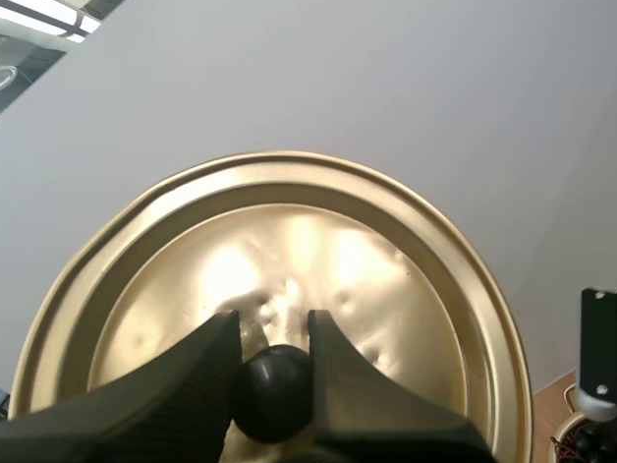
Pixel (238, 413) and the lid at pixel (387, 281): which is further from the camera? The lid at pixel (387, 281).
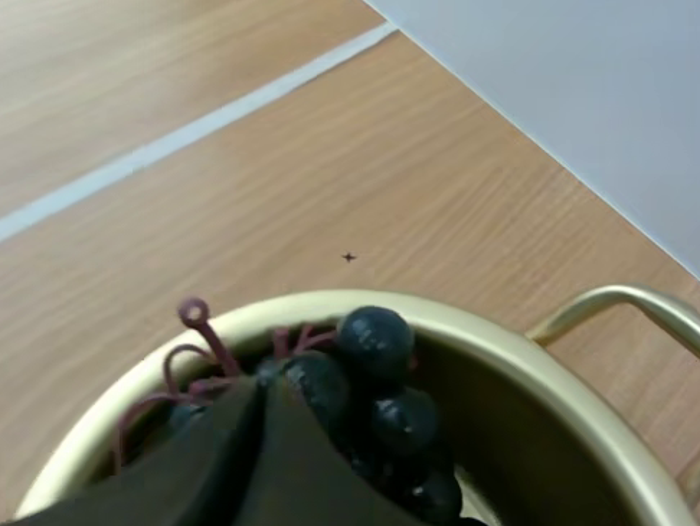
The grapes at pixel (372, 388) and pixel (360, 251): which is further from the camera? Pixel (360, 251).
